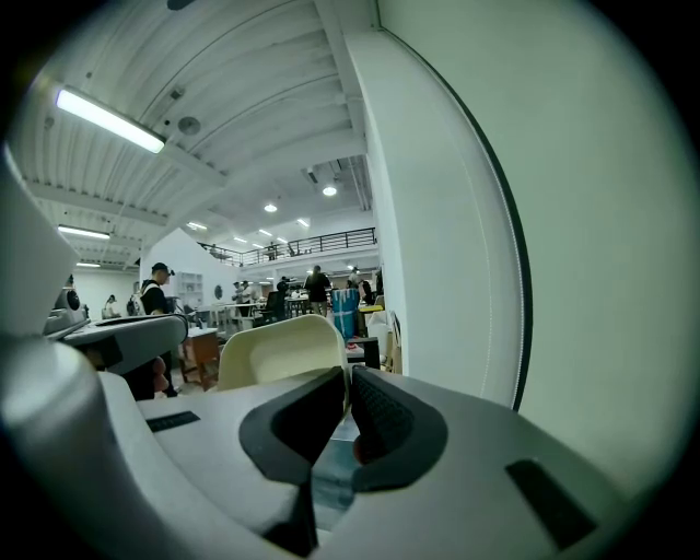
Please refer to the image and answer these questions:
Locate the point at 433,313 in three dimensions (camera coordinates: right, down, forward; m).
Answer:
(0.143, 0.054, 0.263)

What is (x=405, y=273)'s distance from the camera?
27.5 cm

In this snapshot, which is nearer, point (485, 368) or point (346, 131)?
point (485, 368)

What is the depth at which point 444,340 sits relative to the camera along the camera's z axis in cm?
25.8

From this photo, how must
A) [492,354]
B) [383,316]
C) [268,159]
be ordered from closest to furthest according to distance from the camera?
[492,354]
[268,159]
[383,316]

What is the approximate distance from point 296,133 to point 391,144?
193.5 cm

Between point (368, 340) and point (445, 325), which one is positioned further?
point (368, 340)

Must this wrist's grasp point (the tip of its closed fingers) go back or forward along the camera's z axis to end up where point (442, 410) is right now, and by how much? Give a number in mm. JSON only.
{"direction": "back", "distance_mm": 51}

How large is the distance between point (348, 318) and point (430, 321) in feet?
9.276

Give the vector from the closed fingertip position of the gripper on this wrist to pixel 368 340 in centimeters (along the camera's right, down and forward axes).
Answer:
(6.5, 14.1, 41.9)

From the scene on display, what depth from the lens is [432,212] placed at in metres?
0.269

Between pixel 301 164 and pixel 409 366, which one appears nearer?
pixel 409 366

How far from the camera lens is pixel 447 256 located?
26.2 cm

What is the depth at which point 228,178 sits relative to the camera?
1743 mm

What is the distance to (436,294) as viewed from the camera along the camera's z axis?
0.864 ft

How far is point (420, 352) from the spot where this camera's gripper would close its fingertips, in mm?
216

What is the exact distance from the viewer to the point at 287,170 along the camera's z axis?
1.710 meters

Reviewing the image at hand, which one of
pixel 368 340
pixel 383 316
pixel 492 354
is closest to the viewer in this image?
pixel 492 354

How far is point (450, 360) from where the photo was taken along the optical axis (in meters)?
0.254

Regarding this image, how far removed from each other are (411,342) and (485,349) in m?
0.146

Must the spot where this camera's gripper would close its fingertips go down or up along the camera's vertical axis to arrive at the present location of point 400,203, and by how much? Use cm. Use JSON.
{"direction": "up", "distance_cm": 19.8}

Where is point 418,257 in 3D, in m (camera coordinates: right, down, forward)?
(0.118, -0.043, 0.272)

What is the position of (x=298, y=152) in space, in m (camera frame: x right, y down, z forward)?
(-0.615, -1.524, 1.594)

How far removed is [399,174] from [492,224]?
20.5 centimetres

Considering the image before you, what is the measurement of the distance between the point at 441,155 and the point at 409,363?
417mm

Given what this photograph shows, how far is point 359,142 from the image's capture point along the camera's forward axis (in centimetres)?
149.5

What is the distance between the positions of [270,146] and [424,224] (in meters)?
2.253
